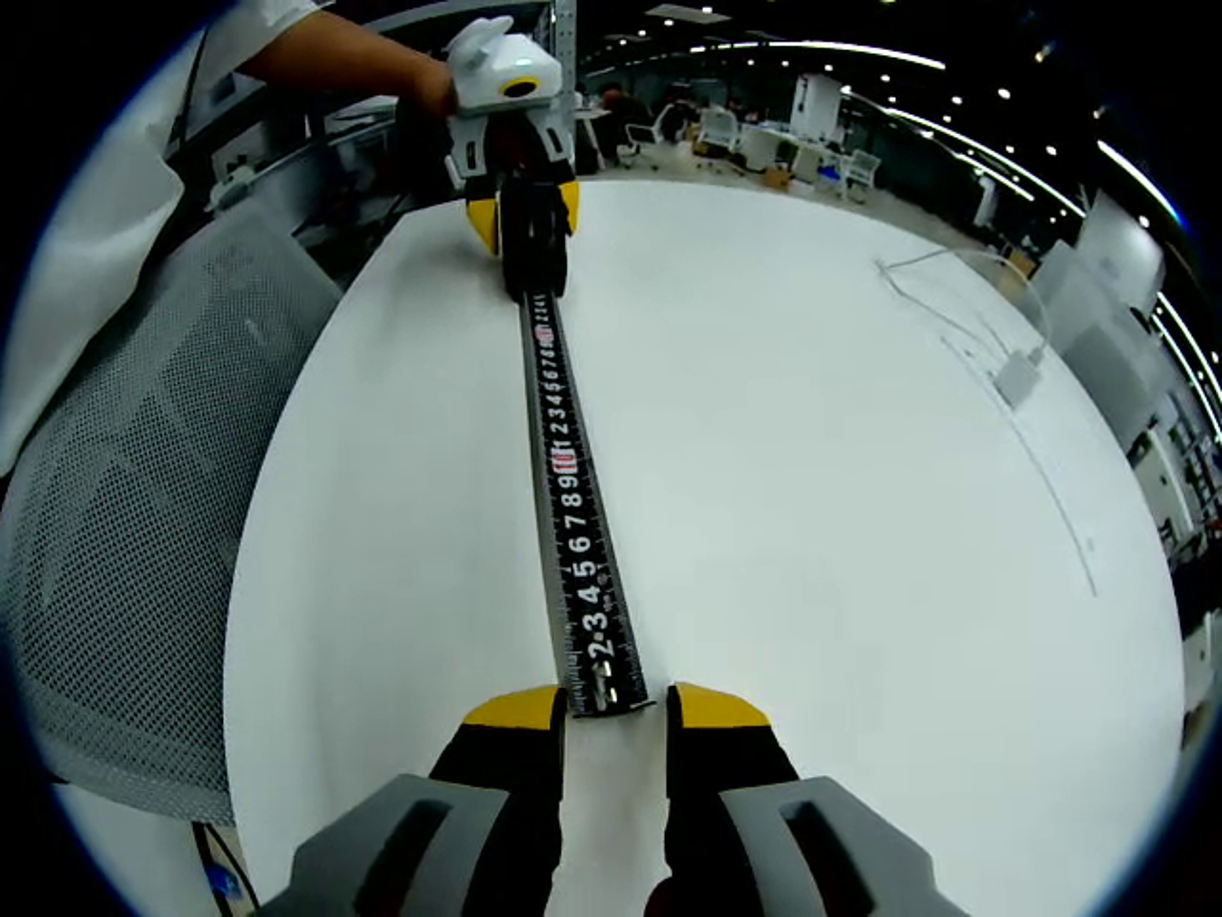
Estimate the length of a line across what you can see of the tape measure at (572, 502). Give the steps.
True size ≈ 2.6 cm
Opposite edges: (538, 511), (599, 496)
Size in pixels = √((599 − 538)² + (511 − 496)²) = 63 px
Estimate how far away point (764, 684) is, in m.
0.129
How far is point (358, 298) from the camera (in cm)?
27.1
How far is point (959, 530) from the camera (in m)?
0.165
